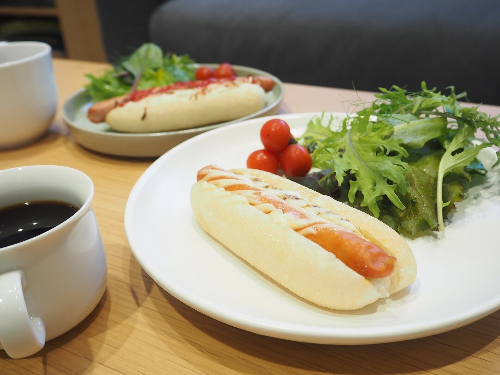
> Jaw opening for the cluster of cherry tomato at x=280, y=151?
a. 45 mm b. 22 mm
a. 45 mm
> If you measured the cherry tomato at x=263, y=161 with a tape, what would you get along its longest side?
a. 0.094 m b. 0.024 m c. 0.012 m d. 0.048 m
b. 0.024 m
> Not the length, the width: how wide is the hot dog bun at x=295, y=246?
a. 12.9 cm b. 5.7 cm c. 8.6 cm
b. 5.7 cm
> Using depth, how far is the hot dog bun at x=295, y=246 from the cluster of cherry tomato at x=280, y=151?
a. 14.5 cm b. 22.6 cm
a. 14.5 cm
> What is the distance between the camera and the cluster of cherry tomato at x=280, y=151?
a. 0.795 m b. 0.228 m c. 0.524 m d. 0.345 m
c. 0.524 m
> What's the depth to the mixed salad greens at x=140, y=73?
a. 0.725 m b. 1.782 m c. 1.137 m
a. 0.725 m
